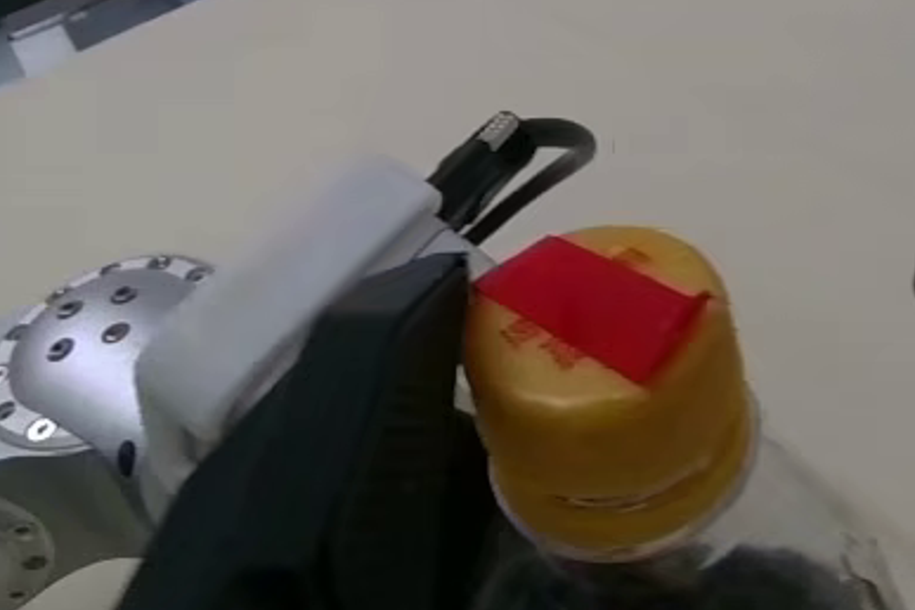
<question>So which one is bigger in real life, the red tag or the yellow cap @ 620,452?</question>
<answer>the yellow cap</answer>
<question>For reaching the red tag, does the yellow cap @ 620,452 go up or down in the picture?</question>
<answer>up</answer>
